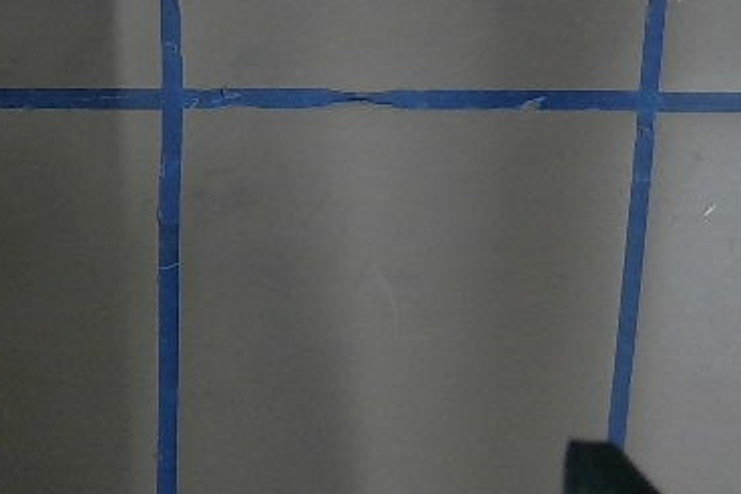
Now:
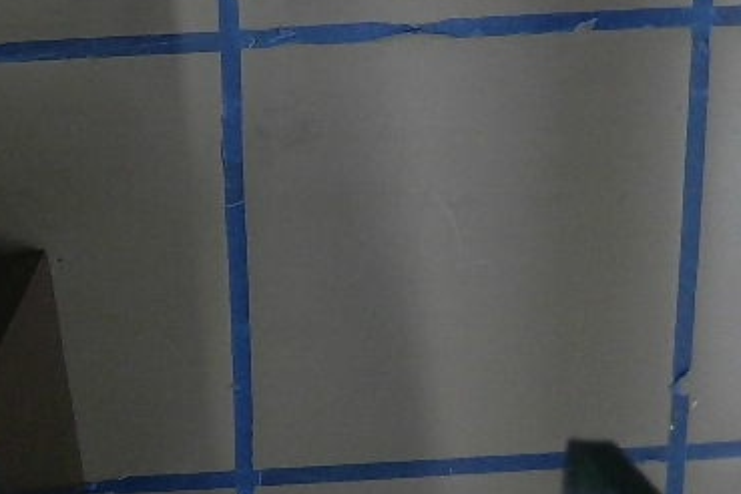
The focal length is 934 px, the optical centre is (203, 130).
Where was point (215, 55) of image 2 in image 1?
[156, 113]
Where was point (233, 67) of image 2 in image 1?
[175, 126]
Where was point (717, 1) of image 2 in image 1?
[663, 86]
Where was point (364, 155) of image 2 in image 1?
[304, 223]
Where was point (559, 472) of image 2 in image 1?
out of view
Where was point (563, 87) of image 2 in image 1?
[507, 164]
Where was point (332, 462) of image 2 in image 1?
out of view
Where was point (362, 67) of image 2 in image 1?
[306, 133]
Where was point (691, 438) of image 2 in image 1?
out of view
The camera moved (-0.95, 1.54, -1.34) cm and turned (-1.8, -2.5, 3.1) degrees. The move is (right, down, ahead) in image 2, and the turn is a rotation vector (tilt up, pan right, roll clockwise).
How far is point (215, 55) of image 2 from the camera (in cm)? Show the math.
In image 1: (156, 113)
Lens distortion: small
Corrected for the turn = (156, 113) rotated by (1.8, 2.5, -3.1) degrees = (195, 85)
Shift in y = 85 - 55 = 30 px
Pixels from centre = 85 - 130 = -45 px
Depth = (focal length · move down - pixels from centre · move ahead) / shift = (934 · 1.54 - (-45) · (-1.34)) / 30 = (1438.36 - 60.3) / 30 = 1378.06 / 30 = 45.9 cm
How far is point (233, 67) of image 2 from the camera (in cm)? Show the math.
In image 1: (175, 126)
Lens distortion: small
Corrected for the turn = (175, 126) rotated by (1.8, 2.5, -3.1) degrees = (215, 97)
Shift in y = 97 - 67 = 30 px
Pixels from centre = 97 - 130 = -33 px
Depth = (focal length · move down - pixels from centre · move ahead) / shift = (934 · 1.54 - (-33) · (-1.34)) / 30 = (1438.36 - 44.22) / 30 = 1394.14 / 30 = 46.5 cm
